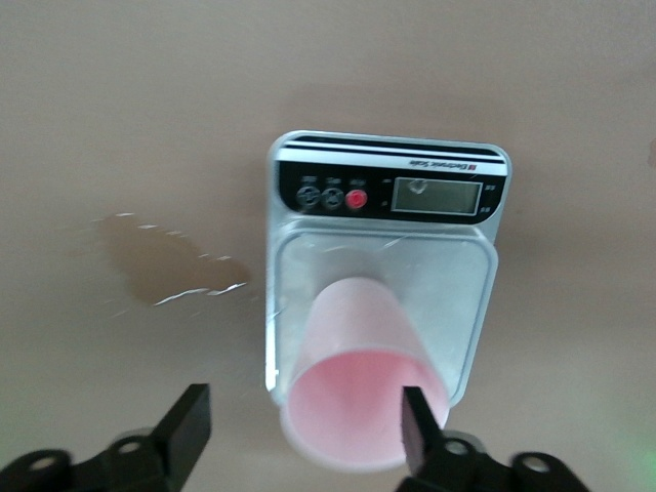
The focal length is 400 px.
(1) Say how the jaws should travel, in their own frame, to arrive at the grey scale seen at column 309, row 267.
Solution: 0.2 in to the left; 1.7 in up; 3.8 in forward.
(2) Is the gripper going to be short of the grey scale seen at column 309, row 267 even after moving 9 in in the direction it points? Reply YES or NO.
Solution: NO.
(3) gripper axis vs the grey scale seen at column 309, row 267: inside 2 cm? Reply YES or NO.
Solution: NO.
